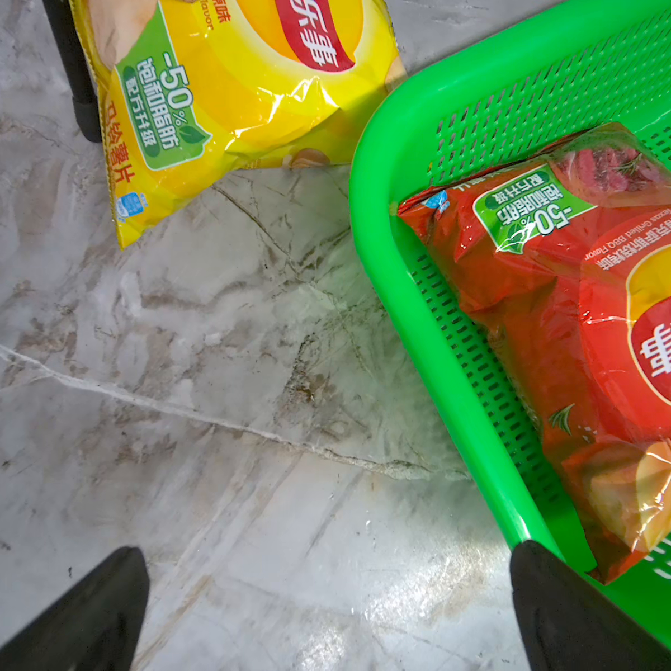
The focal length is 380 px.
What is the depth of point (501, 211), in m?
0.190
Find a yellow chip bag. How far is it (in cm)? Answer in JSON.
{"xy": [249, 86], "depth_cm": 18.7}
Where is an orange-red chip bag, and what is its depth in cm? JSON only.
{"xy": [639, 349], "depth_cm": 16.8}
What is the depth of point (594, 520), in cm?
17.8
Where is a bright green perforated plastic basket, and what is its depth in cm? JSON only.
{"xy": [428, 325], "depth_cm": 15.1}
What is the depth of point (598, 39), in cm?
18.4
